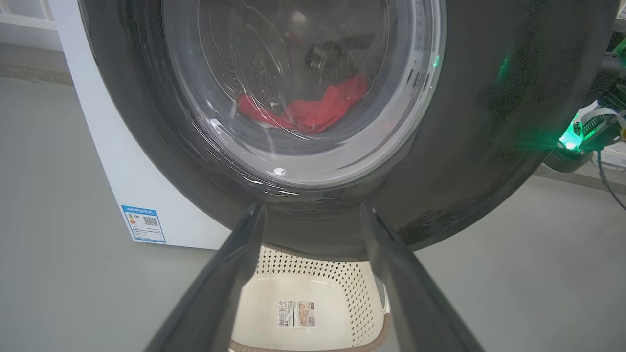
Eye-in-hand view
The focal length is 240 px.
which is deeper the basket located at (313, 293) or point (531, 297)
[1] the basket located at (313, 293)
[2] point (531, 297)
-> [2] point (531, 297)
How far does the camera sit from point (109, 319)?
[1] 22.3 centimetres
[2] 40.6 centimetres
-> [2] 40.6 centimetres
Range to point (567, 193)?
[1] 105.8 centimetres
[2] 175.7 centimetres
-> [1] 105.8 centimetres
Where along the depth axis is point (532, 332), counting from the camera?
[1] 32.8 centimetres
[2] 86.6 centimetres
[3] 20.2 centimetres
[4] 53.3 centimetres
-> [4] 53.3 centimetres
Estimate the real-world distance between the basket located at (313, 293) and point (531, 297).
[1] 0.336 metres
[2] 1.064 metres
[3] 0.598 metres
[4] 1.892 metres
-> [3] 0.598 metres
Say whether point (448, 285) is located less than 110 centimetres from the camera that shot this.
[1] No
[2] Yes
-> [2] Yes
